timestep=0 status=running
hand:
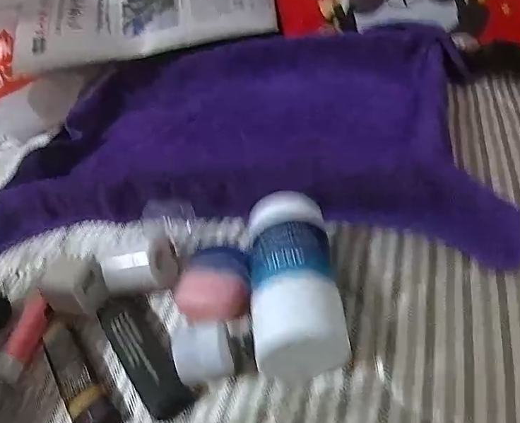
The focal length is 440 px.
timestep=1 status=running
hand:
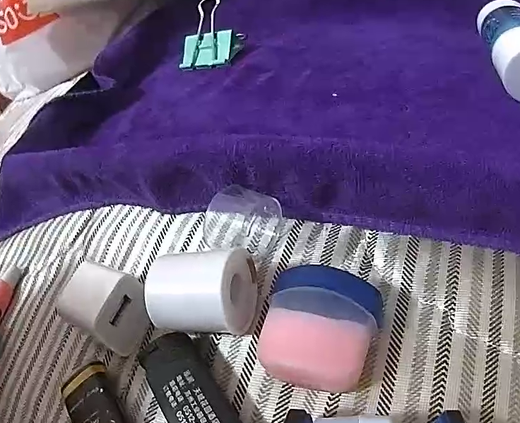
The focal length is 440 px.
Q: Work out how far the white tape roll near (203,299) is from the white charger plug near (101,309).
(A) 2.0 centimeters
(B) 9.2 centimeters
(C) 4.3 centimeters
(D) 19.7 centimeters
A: C
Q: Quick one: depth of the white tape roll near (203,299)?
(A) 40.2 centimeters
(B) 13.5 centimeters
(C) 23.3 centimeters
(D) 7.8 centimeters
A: B
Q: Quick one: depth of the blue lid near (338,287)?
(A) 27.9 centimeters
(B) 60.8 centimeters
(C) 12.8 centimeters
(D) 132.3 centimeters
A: C
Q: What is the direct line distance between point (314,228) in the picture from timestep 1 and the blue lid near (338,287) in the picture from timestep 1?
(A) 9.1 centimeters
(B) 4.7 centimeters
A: B
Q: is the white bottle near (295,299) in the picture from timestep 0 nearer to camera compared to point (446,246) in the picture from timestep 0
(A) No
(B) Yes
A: B
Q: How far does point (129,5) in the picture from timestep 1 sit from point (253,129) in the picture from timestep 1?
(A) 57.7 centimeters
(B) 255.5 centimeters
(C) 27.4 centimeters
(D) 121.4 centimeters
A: C
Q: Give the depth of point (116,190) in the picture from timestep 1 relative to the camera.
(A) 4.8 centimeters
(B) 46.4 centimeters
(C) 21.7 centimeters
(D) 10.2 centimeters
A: C
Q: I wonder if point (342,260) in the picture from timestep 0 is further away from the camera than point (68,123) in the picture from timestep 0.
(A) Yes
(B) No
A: B
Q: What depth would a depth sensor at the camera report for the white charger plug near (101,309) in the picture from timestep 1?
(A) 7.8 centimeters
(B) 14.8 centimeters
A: B
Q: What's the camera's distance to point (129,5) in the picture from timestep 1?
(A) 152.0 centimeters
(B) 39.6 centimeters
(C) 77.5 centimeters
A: B
